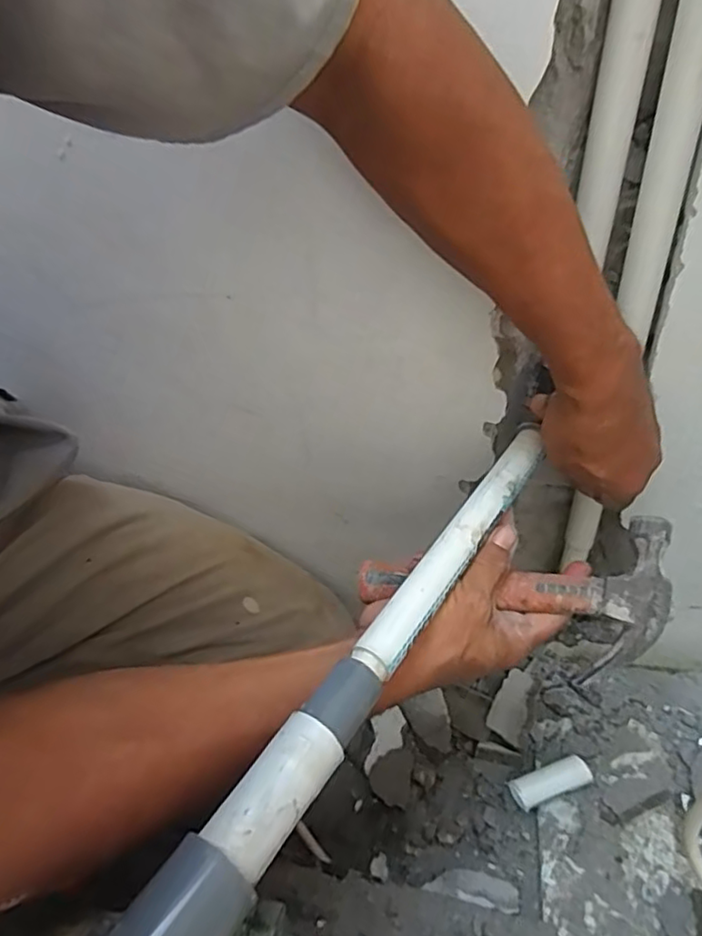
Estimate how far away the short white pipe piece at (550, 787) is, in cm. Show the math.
Edge pixels: (512, 799), (587, 765)
Real size parallel to the image plane ≈ 7.5 cm
Apparent size = √((587 − 512)² + (799 − 765)²) = 82 px
Focal length ≈ 620 px
Distance = focal length × real size ÷ apparent size = 620 × 7.5 ÷ 82 = 56.7 cm
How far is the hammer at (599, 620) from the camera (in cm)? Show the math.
Edge pixels: (369, 584), (669, 523)
Real size parallel to the image plane ≈ 21.3 cm
Apparent size = √((669 − 369)² + (584 − 523)²) = 306 px
Distance = focal length × real size ÷ apparent size = 620 × 21.3 ÷ 306 = 43.2 cm
